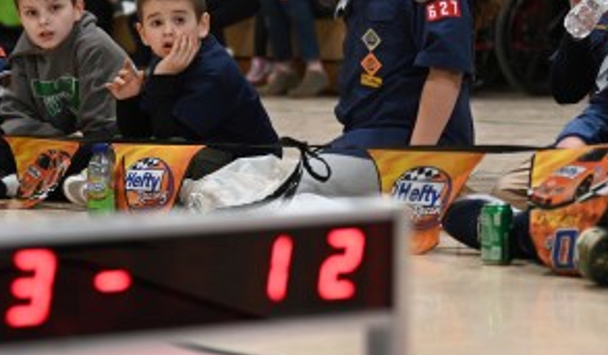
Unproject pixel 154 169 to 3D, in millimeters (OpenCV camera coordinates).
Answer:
(-416, -23, 5422)

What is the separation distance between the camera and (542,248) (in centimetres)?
443

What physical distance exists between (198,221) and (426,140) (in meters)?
3.05

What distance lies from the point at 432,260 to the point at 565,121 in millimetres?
3825

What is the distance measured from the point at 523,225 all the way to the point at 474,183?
4.72 feet

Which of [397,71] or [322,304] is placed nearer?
[322,304]

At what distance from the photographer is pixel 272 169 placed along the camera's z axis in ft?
17.7

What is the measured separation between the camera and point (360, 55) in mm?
5337

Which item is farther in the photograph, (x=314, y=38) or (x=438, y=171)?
(x=314, y=38)

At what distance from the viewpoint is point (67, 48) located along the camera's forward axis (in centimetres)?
622

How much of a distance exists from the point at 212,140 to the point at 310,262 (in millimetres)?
3590

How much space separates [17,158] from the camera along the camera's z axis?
6076 millimetres

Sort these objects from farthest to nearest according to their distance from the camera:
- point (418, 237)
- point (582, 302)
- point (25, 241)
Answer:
point (418, 237), point (582, 302), point (25, 241)

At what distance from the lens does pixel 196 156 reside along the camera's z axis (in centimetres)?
543

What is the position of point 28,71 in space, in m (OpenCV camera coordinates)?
(-0.90, -0.34, 6.30)

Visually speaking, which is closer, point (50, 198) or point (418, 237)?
point (418, 237)

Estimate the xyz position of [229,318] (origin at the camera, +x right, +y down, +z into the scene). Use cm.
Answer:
(-8, 16, 216)

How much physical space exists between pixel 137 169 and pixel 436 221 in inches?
39.7

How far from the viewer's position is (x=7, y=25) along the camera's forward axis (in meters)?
12.1

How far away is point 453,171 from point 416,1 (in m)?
0.57

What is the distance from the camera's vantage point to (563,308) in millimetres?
3898

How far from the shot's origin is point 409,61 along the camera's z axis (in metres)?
5.26

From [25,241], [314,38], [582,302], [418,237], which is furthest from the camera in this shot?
[314,38]
